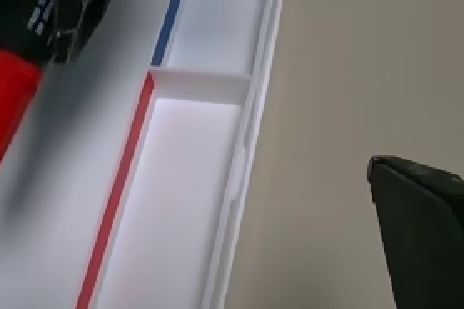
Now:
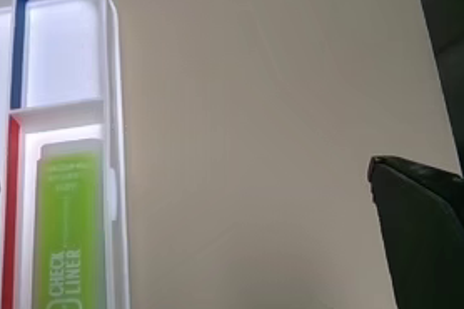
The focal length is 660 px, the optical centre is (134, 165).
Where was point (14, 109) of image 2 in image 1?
[154, 66]
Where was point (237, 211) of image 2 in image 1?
[371, 228]
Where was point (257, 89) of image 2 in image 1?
[421, 106]
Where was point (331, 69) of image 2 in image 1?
out of view
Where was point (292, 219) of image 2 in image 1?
hidden
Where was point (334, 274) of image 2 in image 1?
out of view
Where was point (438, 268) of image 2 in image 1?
on the gripper
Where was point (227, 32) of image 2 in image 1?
[400, 42]
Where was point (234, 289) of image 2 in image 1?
out of view
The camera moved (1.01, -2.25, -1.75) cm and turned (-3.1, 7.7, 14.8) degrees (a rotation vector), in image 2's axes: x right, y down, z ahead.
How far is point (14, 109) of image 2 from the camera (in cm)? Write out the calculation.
In image 1: (154, 66)
Lens distortion: small
Without the rotation = (154, 66) rotated by (3.1, -7.7, -14.8) degrees = (35, 38)
Parallax in y = 38 − 109 = -71 px
Pixels from centre = 38 − 165 = -127 px
Depth = (focal length × move down − pixels from centre × move ahead) / parallax = (660 × (-2.25) − (-127) × (-1.75)) / (-71) = (-1485 − 222.25) / (-71) = -1707.25 / (-71) = 24.0 cm
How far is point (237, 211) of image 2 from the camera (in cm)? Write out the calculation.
In image 1: (371, 228)
Lens distortion: small
Without the rotation = (371, 228) rotated by (3.1, -7.7, -14.8) degrees = (279, 142)
Parallax in y = 142 − 211 = -69 px
Pixels from centre = 142 − 165 = -23 px
Depth = (focal length × move down − pixels from centre × move ahead) / parallax = (660 × (-2.25) − (-23) × (-1.75)) / (-69) = (-1485 − 40.25) / (-69) = -1525.25 / (-69) = 22.1 cm
